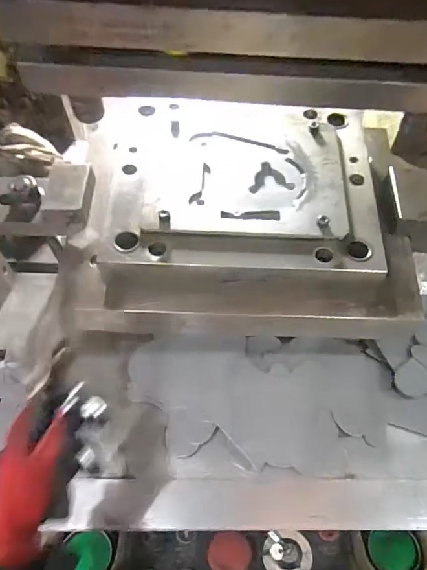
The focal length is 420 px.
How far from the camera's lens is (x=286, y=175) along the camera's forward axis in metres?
0.550

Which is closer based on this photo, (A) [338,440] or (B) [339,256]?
(B) [339,256]

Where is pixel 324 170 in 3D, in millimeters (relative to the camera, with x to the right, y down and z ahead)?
(139, -137, 552)

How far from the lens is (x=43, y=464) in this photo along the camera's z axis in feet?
1.097

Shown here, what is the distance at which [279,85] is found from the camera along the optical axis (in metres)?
0.774

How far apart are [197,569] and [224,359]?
28.9cm

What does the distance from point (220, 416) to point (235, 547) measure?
0.602 feet

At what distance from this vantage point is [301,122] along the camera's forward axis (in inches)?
23.83

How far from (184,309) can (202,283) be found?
0.127 ft

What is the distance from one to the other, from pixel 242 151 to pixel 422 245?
266 mm

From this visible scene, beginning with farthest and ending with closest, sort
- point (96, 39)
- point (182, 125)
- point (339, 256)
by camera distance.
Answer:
point (182, 125) > point (339, 256) > point (96, 39)

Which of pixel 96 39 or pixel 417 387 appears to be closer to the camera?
pixel 96 39

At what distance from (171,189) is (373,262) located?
0.250m

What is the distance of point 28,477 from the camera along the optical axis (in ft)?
1.075

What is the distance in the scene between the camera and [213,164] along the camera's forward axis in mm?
564

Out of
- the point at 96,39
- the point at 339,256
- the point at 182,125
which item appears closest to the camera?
the point at 96,39

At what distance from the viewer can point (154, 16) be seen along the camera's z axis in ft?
0.957

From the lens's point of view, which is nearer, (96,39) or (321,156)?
(96,39)

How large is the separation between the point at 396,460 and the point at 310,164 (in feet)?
1.331

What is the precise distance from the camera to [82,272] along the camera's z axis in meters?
0.495

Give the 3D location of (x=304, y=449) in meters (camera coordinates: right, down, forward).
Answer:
(0.123, 0.220, 0.537)

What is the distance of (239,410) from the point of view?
1.825 feet

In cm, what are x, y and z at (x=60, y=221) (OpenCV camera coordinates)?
(-19.0, -7.4, 56.8)
